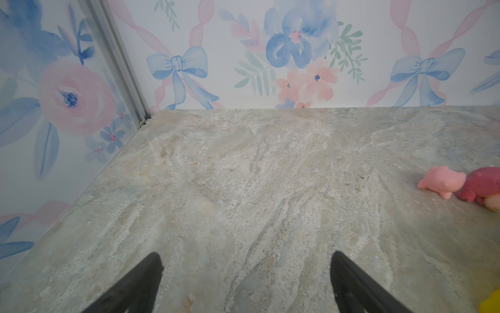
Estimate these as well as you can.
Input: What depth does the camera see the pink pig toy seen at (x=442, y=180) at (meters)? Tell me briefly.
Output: Maybe 0.213 m.
